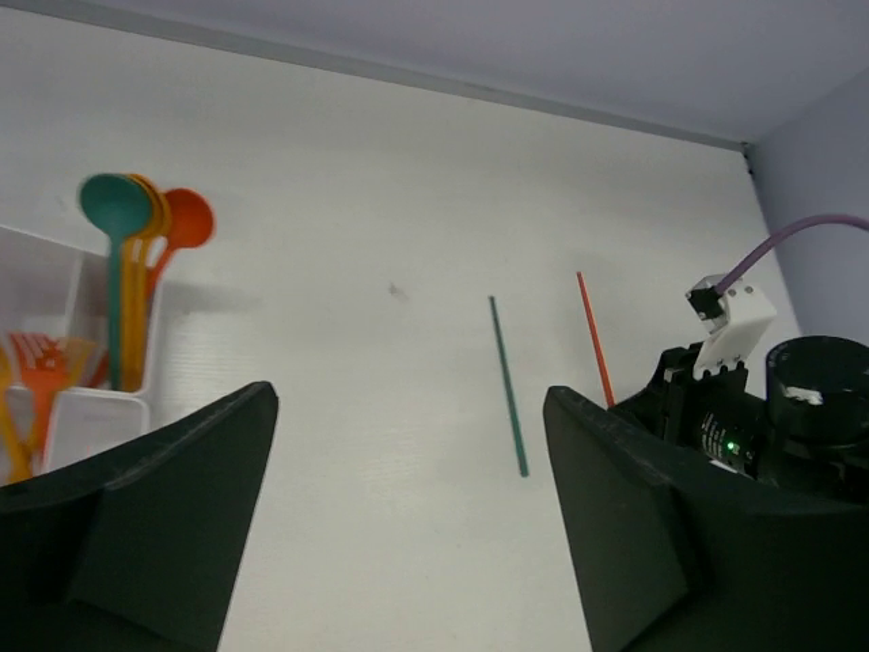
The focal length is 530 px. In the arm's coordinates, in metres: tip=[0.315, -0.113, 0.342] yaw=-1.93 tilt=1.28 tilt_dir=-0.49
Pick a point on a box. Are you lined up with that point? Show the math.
Box: at (86, 409)
Spot straight below the gripper: (259, 486)
Gap right in the image ~ -0.122 m
Gap up in the image ~ 0.038 m
Image right, in the arm's axes = (cos(yaw), sin(yaw)) = (cos(-1.93), sin(-1.93)) = (-0.352, -0.936)
Image up, in the arm's axes = (-sin(yaw), cos(yaw)) = (0.936, -0.352)
Move = gap right * image right + gap up * image up = -0.122 * (-0.352, -0.936) + 0.038 * (0.936, -0.352) = (0.079, 0.101) m
New position = tip + move = (0.315, -0.113) + (0.079, 0.101) = (0.394, -0.012) m
Length of the move = sqrt(0.079**2 + 0.101**2) = 0.128 m
Lined up (within 0.02 m)? 0.128 >= 0.02, so no
